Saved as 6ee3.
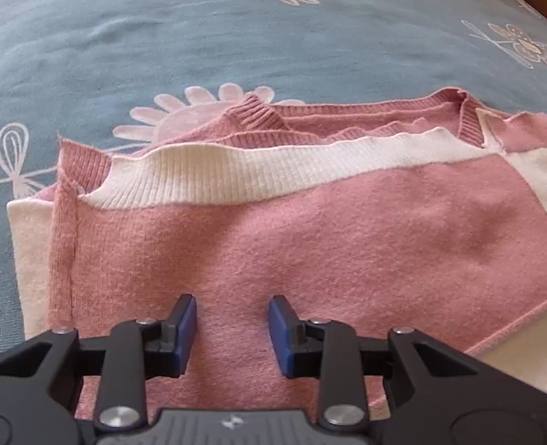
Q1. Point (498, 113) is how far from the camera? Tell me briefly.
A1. Approximately 31.3 cm.

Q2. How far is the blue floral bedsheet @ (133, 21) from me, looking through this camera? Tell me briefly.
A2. It's roughly 35.2 cm from the lens.

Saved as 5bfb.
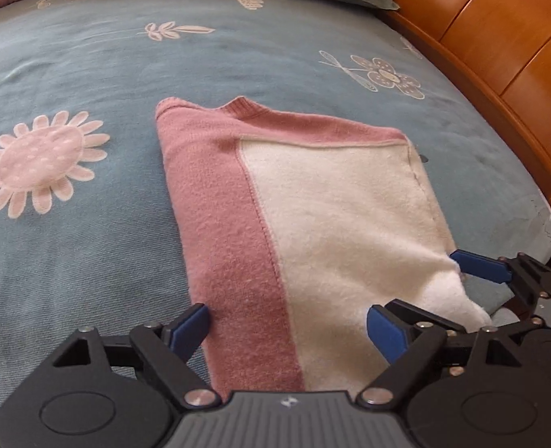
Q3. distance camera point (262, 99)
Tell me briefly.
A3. 33.7 cm.

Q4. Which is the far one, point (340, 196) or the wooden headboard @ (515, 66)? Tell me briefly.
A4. The wooden headboard @ (515, 66).

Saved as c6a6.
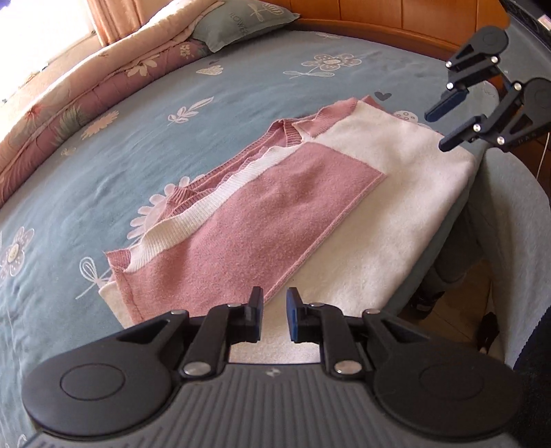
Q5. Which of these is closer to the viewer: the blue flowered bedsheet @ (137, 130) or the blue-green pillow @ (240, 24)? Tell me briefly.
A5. the blue flowered bedsheet

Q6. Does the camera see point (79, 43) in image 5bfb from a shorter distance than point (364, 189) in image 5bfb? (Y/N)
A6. N

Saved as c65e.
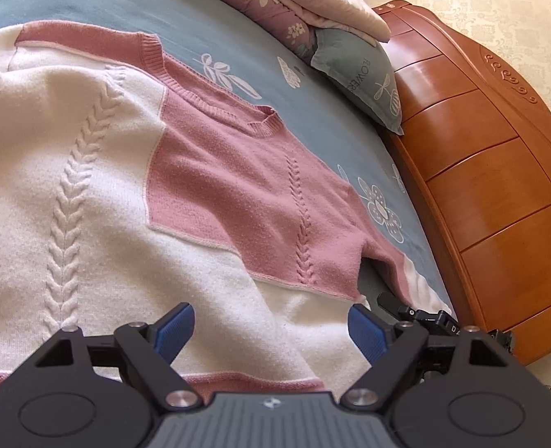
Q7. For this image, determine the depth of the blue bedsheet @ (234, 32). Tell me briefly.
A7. Around 55.8 cm.

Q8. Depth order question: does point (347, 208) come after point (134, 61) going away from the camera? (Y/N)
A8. Y

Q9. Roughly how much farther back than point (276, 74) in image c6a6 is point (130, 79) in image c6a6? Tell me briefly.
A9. Estimated 15.2 cm.

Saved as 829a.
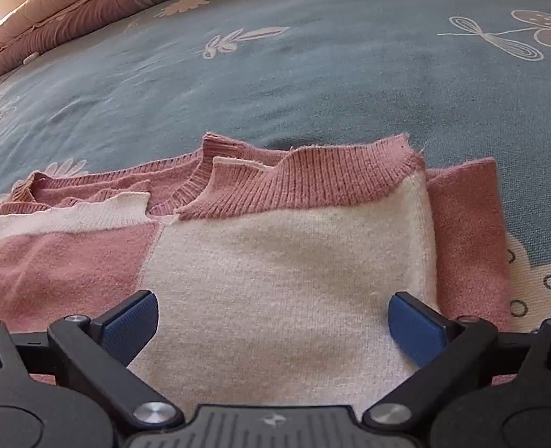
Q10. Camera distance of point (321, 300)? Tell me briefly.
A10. Somewhere near 15.8 cm.

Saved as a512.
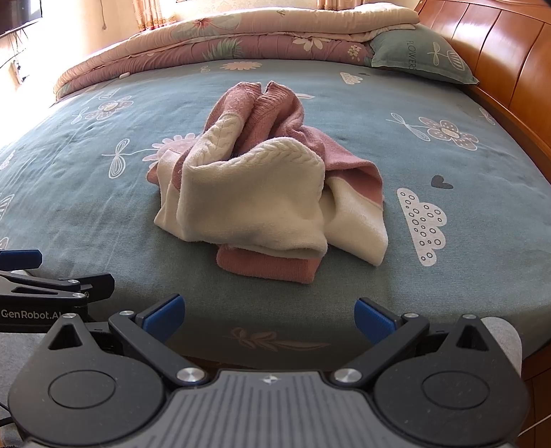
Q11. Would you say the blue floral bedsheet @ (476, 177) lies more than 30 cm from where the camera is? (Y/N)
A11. Y

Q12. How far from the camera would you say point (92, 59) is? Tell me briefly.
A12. It's 95.1 cm away.

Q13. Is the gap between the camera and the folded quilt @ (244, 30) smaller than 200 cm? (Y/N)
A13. Y

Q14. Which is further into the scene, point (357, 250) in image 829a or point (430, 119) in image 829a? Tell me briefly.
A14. That would be point (430, 119) in image 829a.

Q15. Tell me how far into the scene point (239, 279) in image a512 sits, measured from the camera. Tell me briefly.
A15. Roughly 27.0 cm.

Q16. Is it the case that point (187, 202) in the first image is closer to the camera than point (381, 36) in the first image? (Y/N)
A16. Y

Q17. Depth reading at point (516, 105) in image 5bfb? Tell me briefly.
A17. The camera is 52.7 cm from point (516, 105) in image 5bfb.

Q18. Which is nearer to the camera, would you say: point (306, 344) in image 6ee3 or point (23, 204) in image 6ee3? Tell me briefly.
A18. Point (306, 344) in image 6ee3, I think.

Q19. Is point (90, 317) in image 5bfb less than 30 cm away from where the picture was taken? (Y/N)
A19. Y

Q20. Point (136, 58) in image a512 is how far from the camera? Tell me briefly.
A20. Looks like 95.6 cm.

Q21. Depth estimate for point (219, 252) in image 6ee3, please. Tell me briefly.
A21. Its depth is about 18.4 cm.

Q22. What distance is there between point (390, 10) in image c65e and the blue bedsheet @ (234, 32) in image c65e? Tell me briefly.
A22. The distance is about 130.8 cm.

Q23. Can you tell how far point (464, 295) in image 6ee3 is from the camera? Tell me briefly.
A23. 17.8 cm from the camera.

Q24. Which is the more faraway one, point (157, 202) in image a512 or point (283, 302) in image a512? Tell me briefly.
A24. I'd go with point (157, 202) in image a512.

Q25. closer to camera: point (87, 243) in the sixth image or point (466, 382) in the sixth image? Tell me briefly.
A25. I'd say point (466, 382) in the sixth image.

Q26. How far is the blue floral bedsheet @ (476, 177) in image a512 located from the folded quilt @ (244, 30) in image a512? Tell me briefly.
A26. 100.2 cm

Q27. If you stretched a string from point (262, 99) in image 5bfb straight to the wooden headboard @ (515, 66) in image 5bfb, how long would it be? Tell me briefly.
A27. Approximately 69.2 cm.

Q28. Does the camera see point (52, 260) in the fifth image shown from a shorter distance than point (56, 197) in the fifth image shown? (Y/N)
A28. Y

